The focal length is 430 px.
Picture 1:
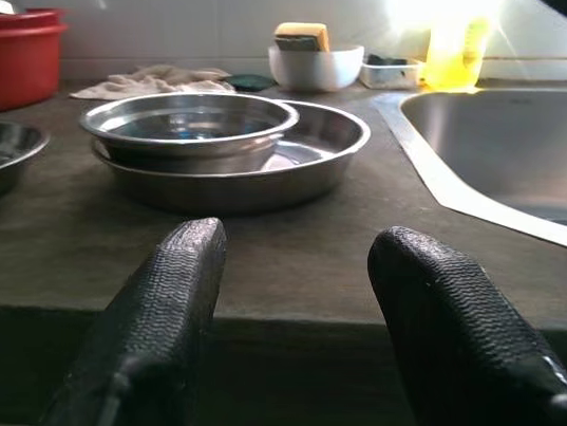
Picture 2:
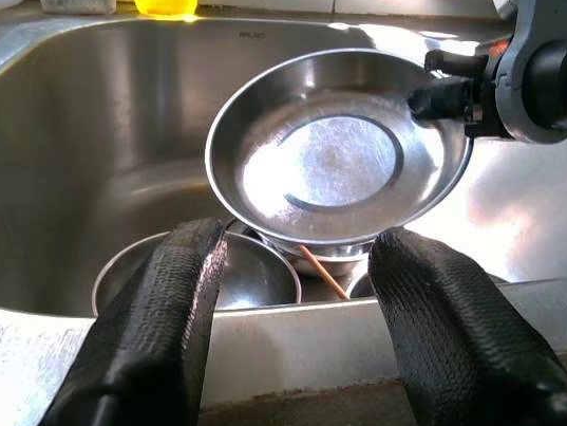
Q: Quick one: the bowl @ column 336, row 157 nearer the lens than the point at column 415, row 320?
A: No.
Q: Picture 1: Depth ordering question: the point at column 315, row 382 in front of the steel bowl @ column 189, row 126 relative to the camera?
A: Yes.
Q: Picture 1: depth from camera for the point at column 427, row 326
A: 73 mm.
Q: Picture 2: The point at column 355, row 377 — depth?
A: 100 mm.
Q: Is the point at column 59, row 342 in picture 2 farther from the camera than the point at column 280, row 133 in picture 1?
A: No.
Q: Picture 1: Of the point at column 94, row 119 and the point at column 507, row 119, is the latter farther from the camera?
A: Yes.
